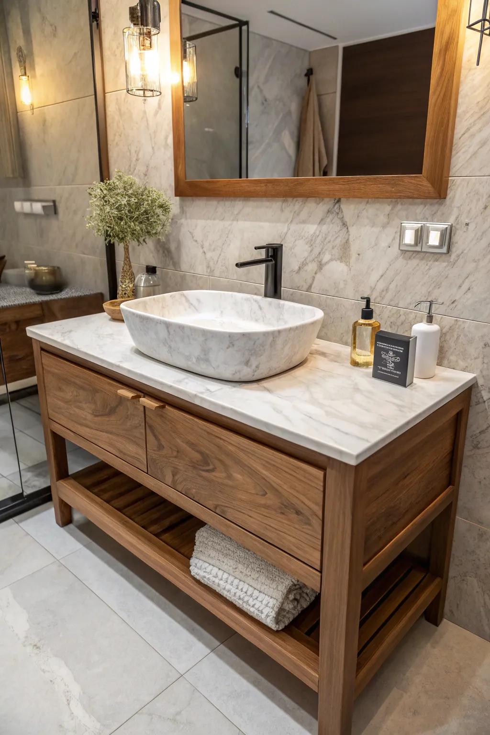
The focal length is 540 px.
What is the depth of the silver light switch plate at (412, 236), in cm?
143.0
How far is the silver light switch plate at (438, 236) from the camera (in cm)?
138.8
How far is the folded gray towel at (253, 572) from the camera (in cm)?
139.7
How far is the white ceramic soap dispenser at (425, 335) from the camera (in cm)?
135.3
